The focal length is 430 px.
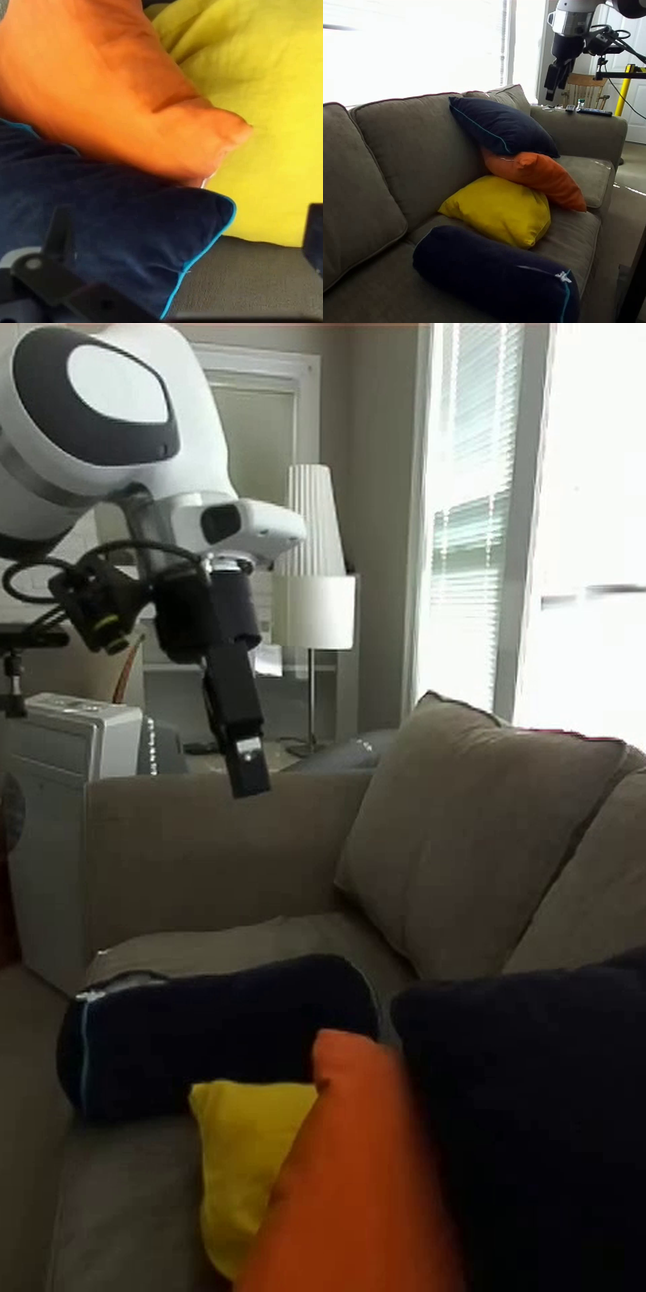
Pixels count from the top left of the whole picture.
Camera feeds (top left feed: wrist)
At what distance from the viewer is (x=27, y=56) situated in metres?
0.470

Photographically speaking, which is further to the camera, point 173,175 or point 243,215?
point 243,215

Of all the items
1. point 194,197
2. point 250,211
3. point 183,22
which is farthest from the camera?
point 250,211

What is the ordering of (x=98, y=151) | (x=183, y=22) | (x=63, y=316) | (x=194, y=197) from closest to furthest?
1. (x=63, y=316)
2. (x=194, y=197)
3. (x=98, y=151)
4. (x=183, y=22)

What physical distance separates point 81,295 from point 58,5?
0.397 m

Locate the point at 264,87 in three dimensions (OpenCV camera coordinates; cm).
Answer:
(10.7, -7.8, 46.8)

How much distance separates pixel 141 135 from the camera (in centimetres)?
41.5

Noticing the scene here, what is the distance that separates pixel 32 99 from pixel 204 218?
0.796 feet

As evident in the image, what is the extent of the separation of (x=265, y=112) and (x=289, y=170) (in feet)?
0.294

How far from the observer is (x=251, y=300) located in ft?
1.944

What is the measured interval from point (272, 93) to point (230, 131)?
0.367ft

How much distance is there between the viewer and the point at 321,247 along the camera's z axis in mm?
155

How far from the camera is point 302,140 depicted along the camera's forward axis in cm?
50.2

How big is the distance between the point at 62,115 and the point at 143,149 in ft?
0.343

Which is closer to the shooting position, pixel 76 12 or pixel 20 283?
pixel 20 283

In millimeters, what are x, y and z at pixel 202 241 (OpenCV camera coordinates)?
(37, 74, 400)

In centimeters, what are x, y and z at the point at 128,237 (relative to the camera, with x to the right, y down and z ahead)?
(-3.0, 7.0, 39.0)

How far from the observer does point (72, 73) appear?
432mm

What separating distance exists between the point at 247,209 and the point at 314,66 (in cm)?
20.0

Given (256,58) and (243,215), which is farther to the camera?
(243,215)

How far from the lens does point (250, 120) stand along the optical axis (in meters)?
0.481

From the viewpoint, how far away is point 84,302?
89 millimetres

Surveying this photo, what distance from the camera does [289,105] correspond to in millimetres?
478
